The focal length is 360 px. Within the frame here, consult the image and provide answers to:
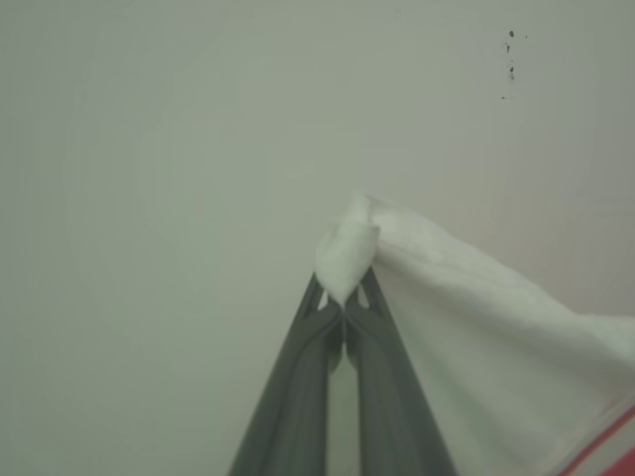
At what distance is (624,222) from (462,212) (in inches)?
5.07

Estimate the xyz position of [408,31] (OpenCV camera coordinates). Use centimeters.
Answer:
(7.2, -16.6, 27.7)

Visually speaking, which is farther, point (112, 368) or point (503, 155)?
point (112, 368)

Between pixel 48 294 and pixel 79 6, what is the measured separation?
0.801 feet

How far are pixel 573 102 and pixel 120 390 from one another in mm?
449

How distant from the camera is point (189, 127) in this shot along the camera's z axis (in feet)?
1.002

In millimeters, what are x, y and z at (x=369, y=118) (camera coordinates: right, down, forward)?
(42, -96, 285)

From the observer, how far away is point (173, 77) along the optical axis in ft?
1.000

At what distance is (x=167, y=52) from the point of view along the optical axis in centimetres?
30.4

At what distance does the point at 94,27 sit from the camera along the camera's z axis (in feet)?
1.012

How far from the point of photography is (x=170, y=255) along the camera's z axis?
0.314 meters

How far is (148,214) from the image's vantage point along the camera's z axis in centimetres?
31.4

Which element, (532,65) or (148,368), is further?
(148,368)

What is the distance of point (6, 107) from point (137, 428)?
0.297m

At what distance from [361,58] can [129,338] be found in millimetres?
305

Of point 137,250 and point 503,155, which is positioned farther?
point 137,250

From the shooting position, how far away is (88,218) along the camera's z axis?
0.323m

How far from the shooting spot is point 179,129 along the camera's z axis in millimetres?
307

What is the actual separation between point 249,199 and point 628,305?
1.046 ft

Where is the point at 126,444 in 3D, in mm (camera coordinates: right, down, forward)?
(-170, 185, 337)

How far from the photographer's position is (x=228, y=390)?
0.315m
